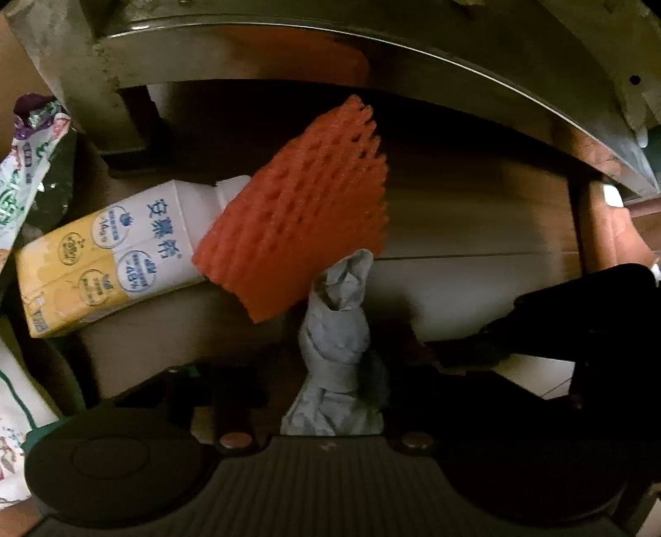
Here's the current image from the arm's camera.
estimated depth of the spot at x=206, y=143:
16.1 centimetres
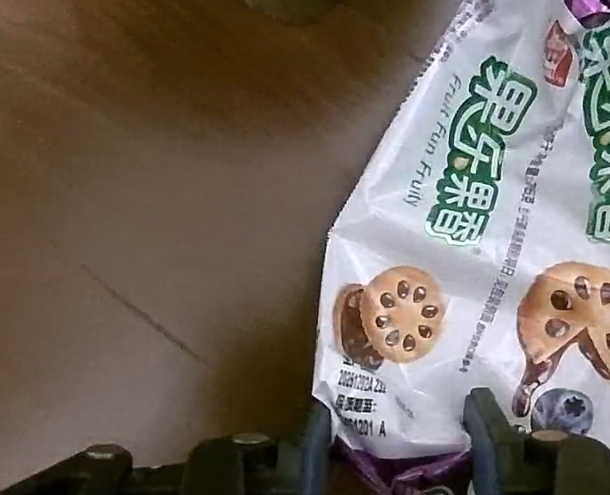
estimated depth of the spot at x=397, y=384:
16.3 centimetres
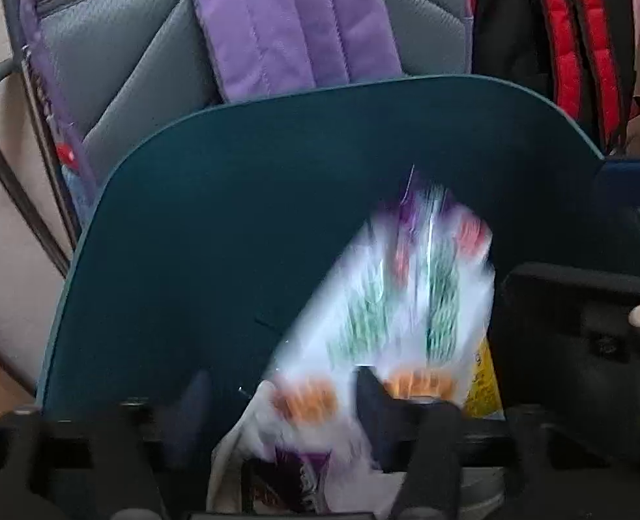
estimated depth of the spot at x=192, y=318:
27.9 centimetres
